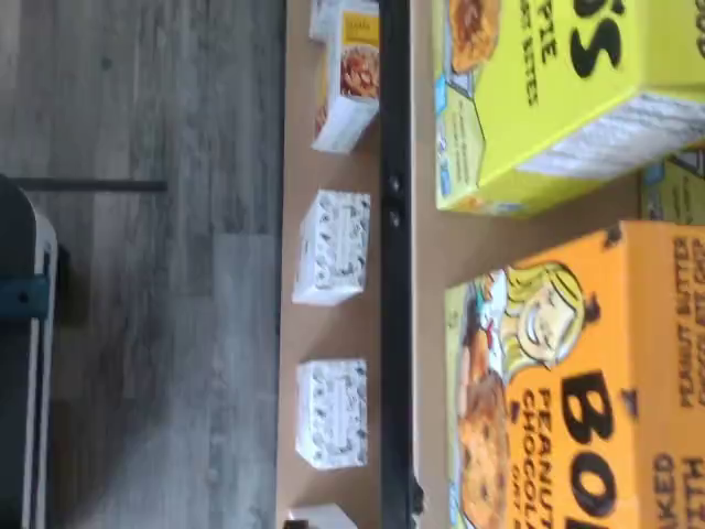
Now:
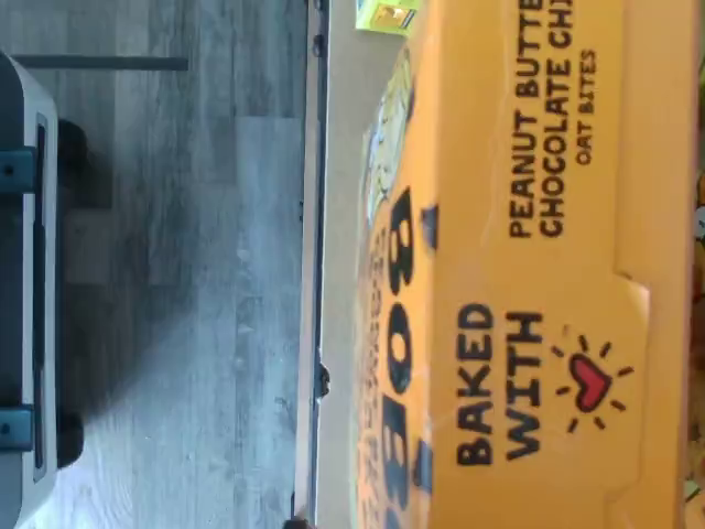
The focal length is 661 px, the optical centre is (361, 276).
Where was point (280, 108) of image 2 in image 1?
[254, 226]
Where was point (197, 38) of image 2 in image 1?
[176, 163]
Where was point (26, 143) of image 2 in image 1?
[36, 271]
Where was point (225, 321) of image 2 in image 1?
[199, 432]
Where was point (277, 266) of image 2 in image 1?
[250, 375]
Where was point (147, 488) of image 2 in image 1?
out of view
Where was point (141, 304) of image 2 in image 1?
[115, 418]
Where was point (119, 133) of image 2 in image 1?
[98, 251]
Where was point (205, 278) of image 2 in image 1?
[180, 389]
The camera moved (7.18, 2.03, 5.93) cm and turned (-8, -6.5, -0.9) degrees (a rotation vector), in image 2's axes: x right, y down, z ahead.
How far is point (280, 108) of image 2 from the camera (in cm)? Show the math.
Match in image 1: (254, 226)
Lens distortion: small
Without the rotation = (254, 226) rotated by (8, 6.5, 0.9) degrees = (330, 132)
Shift in x = 330 - 280 = 50 px
Pixels from centre = 330 - 361 = -31 px
Depth = (focal length * move right - pixels from centre * move ahead) / shift = (661 * 7.18 - (-31) * 5.93) / 50 = (4745.98 - (-183.83)) / 50 = 4929.81 / 50 = 98.6 cm
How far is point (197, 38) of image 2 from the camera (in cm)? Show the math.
Match in image 1: (176, 163)
Lens distortion: small
Without the rotation = (176, 163) rotated by (8, 6.5, 0.9) degrees = (252, 67)
Shift in x = 252 - 197 = 55 px
Pixels from centre = 252 - 361 = -109 px
Depth = (focal length * move right - pixels from centre * move ahead) / shift = (661 * 7.18 - (-109) * 5.93) / 55 = (4745.98 - (-646.37)) / 55 = 5392.35 / 55 = 98.0 cm
